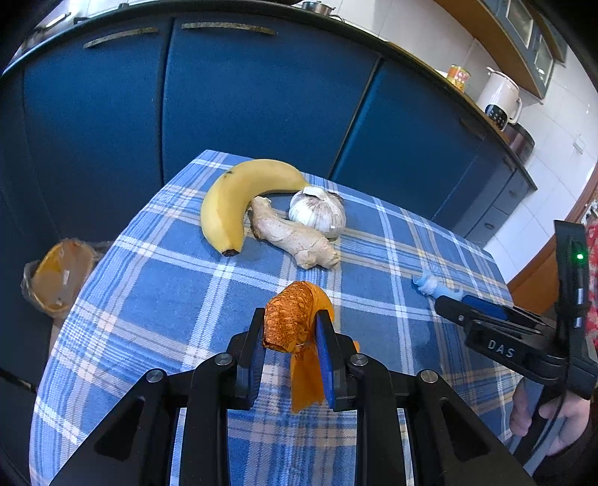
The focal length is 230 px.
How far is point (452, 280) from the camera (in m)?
0.236
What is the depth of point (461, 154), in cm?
51.4
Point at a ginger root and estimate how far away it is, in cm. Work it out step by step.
Pixel: (295, 239)
Edges: (249, 209), (334, 266)
Apparent size = √((334 - 249)² + (266 - 209)²) = 102 px
Real size ≈ 8.9 cm
Distance from the camera = focal length · real size / apparent size = 230 · 8.9 / 102 = 20.1 cm
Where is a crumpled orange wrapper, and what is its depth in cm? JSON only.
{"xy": [290, 322], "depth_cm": 10.2}
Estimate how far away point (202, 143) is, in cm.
38.3
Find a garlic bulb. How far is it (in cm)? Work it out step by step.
Pixel: (318, 213)
Edges: (292, 196), (346, 222)
Apparent size = √((346 - 292)² + (222 - 196)²) = 60 px
Real size ≈ 5.4 cm
Distance from the camera = focal length · real size / apparent size = 230 · 5.4 / 60 = 20.7 cm
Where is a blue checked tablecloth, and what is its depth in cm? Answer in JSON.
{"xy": [168, 299], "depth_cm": 13.8}
